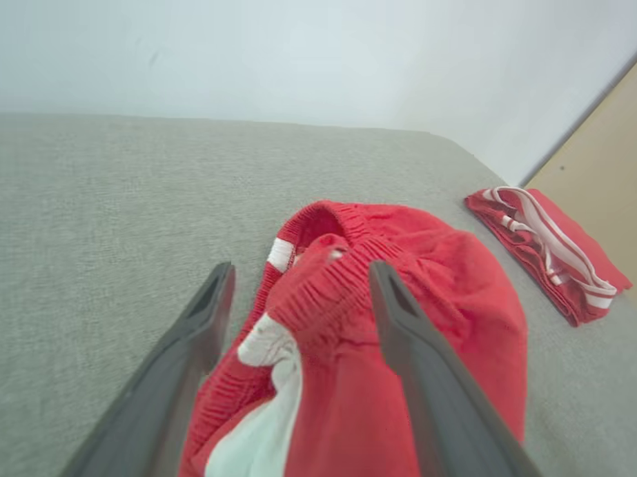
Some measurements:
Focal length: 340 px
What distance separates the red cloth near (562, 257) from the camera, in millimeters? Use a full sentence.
Seen from the camera, the red cloth near (562, 257) lies at a depth of 312 mm.
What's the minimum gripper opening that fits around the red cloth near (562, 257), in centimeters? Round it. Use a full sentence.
The physical width of the red cloth near (562, 257) comes out to 6 cm.
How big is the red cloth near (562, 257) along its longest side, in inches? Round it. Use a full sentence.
The longest visible dimension of the red cloth near (562, 257) is 6 in.
